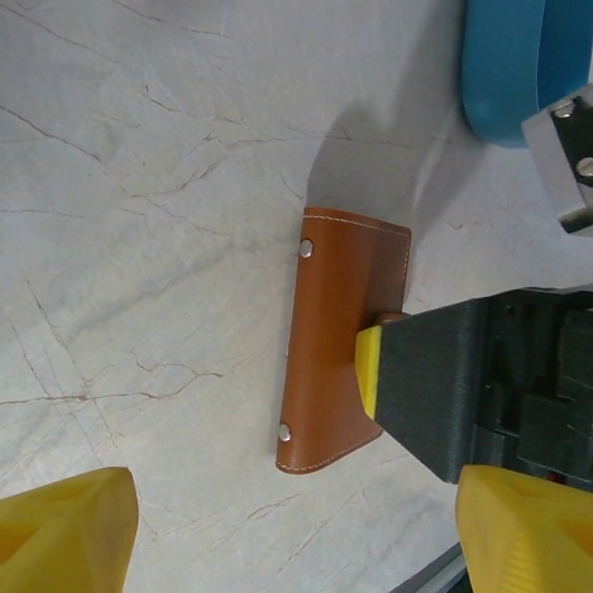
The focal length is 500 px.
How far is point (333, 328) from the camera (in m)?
0.20
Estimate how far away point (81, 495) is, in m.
0.08
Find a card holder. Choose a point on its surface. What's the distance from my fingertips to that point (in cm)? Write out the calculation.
Where the fingertips would meet: pixel (295, 493), depth ≈ 9.3 cm
Card holder: pixel (343, 335), depth ≈ 20.5 cm
Forward = object depth − fingertip depth = 20.5 − 9.3 = 11.2 cm
Right of the fingertips ≈ 2.1 cm
Down from the fingertips ≈ -2.3 cm
Distance = √(forward² + right² + down²) = √(11.2² + 2.1² + (-2.3)²) = 11.6 cm
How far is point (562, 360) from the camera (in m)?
0.12
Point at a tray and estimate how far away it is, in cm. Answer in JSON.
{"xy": [507, 65], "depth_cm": 25.0}
